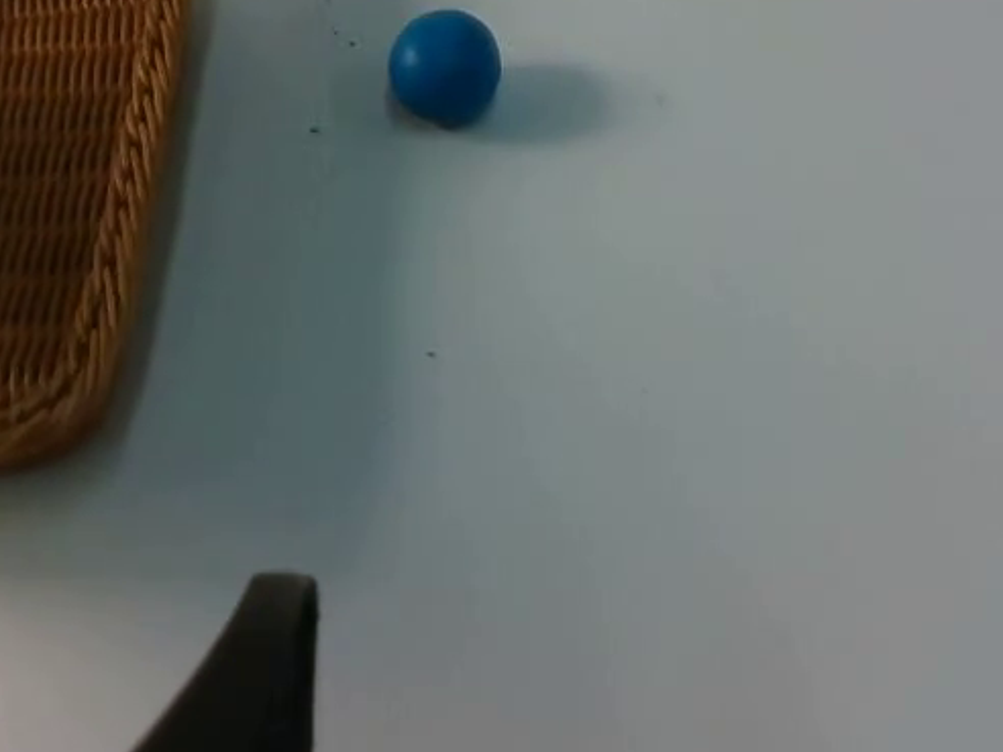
Input: Planning a pinch grasp: is the ball narrower than the 10 centimetres finger gap? Answer yes or no.
Output: Yes
Input: Find the depth of the basket. Roughly is fine. Spell it out.
Output: Forty-seven centimetres
